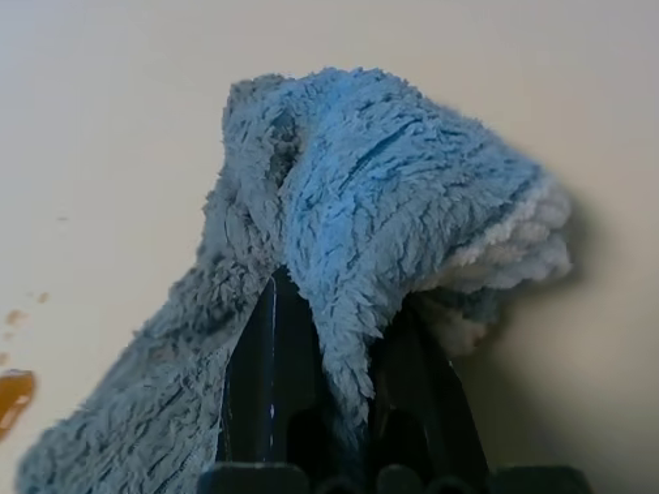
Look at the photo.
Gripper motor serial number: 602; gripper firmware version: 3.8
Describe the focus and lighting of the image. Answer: The image is slightly soft and dimly lit, with a shadow to the right.
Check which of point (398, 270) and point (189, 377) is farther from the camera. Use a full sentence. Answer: Looking at point (398, 270) and point (189, 377), the one further back is point (189, 377).
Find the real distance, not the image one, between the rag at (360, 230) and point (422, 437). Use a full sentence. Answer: Measured in 3D, the distance from the rag at (360, 230) to point (422, 437) is 3.7 centimeters.
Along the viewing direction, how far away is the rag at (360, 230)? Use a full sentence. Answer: Judging by eye, the rag at (360, 230) is 9.5 centimeters from the camera.
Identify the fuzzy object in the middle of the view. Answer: It is a fluffy blue-grey cloth.
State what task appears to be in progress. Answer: Wiping up a spill
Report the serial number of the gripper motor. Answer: 602
